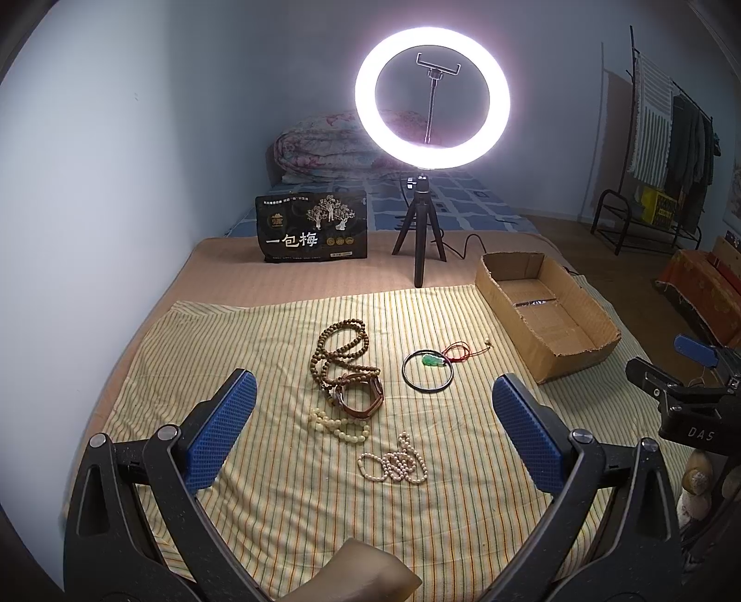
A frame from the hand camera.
nearer of the black snack bag and the striped cloth at (289, 494) = striped cloth
the black snack bag width across (mm) = 146
